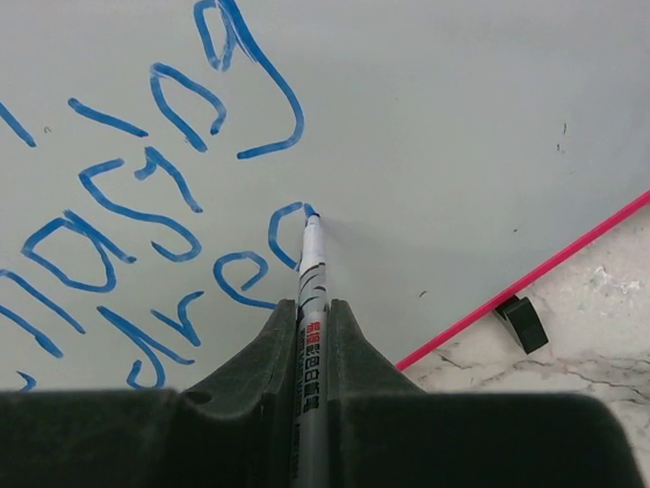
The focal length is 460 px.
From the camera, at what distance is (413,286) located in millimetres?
217

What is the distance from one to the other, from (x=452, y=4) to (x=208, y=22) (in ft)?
0.28

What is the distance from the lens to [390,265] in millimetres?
209

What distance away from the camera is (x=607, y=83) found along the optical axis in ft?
0.61

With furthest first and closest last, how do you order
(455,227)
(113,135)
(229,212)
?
(455,227) → (229,212) → (113,135)

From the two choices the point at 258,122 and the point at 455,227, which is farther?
the point at 455,227

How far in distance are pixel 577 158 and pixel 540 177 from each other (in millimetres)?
18

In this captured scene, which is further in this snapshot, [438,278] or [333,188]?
[438,278]

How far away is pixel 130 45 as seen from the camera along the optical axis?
0.488 feet

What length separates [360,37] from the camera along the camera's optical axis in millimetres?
161

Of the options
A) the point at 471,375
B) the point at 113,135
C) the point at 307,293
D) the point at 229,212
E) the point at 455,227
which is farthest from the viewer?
the point at 471,375

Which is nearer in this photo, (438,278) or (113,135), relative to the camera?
(113,135)

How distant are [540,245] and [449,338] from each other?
0.215ft

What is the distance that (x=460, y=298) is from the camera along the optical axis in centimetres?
22.5

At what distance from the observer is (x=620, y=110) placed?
192 millimetres

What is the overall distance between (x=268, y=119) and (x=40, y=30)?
0.246 ft

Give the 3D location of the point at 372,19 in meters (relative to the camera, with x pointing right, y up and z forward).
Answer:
(0.016, 0.078, 0.159)

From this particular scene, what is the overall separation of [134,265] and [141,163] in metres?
0.04

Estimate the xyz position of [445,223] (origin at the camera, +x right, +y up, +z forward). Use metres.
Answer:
(0.054, 0.009, 0.203)

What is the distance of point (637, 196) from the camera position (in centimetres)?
21.7

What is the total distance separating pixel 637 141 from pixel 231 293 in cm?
19.5

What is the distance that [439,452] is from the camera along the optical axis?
0.03 meters

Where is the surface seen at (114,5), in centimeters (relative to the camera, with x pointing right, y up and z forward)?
(-6.5, 7.4, 14.3)
